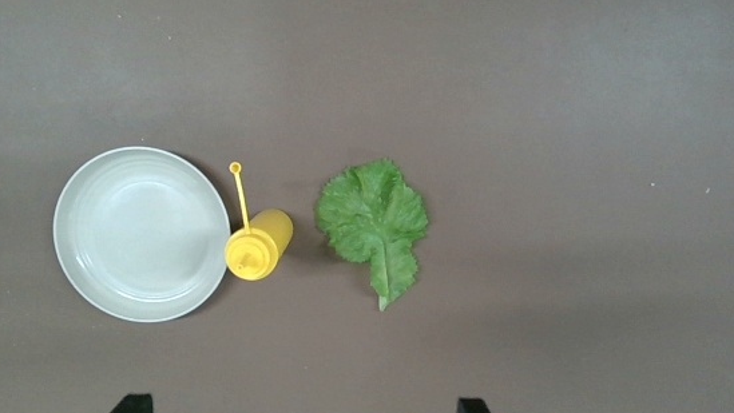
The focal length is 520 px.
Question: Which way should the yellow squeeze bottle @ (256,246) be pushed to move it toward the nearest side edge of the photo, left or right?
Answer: Left

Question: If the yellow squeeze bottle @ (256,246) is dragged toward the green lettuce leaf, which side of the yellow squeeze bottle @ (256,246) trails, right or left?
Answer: Left

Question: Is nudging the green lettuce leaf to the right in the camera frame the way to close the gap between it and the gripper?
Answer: No

